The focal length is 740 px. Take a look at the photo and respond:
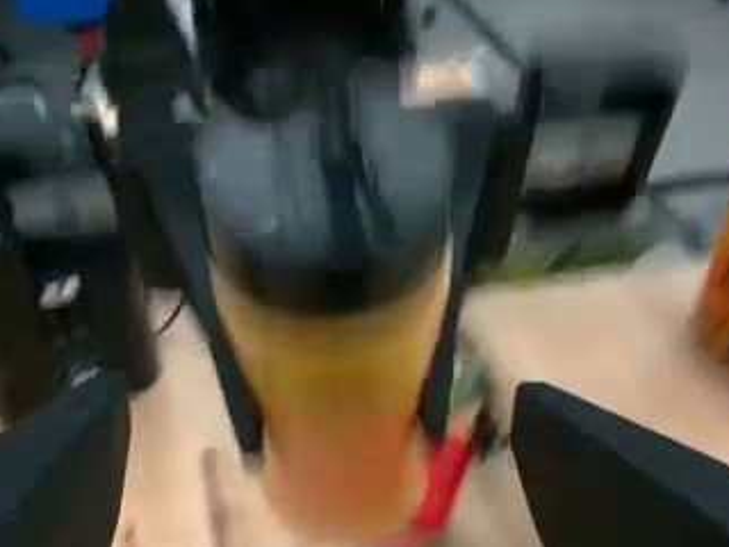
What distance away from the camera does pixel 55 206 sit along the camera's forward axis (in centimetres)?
41.9

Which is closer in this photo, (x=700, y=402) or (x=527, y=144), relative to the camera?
(x=527, y=144)

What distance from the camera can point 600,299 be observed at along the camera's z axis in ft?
1.36

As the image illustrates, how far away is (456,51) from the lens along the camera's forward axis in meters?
2.75

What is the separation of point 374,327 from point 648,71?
11.3 cm

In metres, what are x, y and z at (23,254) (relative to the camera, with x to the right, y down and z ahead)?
(-0.199, -0.012, 0.409)

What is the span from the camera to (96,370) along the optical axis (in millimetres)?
478

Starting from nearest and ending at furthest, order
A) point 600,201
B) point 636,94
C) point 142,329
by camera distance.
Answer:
point 636,94, point 600,201, point 142,329

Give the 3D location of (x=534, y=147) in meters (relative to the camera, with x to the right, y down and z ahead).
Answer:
(0.043, -0.032, 0.198)

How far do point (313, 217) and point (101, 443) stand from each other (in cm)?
4.7

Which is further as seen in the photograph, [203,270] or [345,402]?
[203,270]

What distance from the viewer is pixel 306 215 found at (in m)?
0.11

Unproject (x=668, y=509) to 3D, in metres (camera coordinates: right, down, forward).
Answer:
(0.030, 0.023, 0.077)

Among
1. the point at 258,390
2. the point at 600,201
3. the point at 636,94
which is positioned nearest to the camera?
the point at 258,390

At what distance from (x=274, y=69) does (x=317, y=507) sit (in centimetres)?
10.4

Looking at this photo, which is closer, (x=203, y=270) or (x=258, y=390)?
(x=258, y=390)

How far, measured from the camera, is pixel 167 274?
0.624 feet

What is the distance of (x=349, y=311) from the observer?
116 mm

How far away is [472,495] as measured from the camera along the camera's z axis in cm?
48.4

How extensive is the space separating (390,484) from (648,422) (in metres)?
0.24

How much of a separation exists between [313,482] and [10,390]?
15.02 inches

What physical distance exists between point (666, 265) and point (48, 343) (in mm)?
370

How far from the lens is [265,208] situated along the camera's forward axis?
0.380 ft
